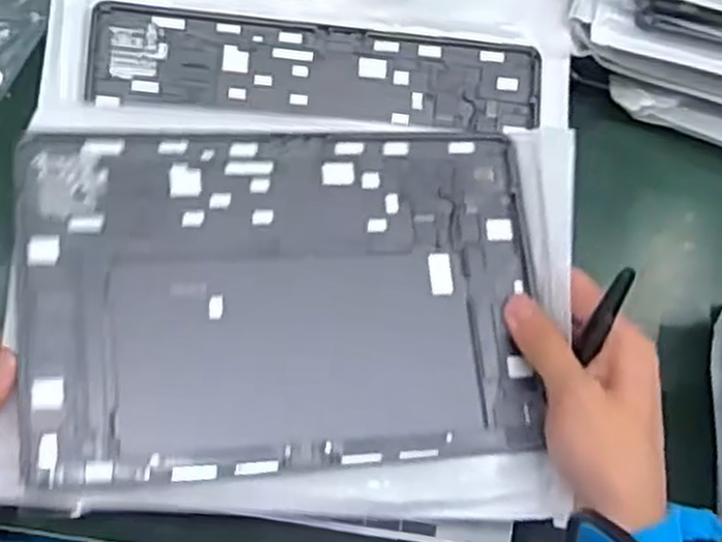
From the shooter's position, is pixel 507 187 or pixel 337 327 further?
pixel 507 187

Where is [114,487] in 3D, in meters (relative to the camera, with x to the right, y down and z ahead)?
(-0.109, 0.096, 0.351)

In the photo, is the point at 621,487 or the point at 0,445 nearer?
the point at 0,445

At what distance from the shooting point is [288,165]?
0.420 metres

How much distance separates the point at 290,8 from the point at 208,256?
16.9cm

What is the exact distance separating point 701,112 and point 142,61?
0.335 meters

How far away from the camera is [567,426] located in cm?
39.9

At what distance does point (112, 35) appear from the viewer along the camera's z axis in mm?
453

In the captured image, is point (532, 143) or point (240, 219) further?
point (532, 143)

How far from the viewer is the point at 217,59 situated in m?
0.464

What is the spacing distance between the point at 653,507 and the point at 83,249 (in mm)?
292

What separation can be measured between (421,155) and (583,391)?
145 millimetres

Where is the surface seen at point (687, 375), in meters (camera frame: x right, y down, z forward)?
(0.200, 0.066, 0.532)

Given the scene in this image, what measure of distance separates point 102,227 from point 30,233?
0.107 ft

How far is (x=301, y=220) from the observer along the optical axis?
0.415m

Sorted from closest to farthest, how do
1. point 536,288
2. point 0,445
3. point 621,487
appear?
1. point 0,445
2. point 621,487
3. point 536,288

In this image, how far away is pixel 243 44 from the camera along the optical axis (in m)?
0.470

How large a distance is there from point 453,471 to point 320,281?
0.112 meters

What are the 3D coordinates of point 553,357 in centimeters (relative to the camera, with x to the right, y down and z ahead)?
(9.2, 4.2, 41.0)

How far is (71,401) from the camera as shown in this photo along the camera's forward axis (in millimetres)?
356

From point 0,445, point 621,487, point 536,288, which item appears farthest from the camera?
point 536,288

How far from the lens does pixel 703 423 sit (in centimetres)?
52.5

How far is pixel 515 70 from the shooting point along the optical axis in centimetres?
49.7
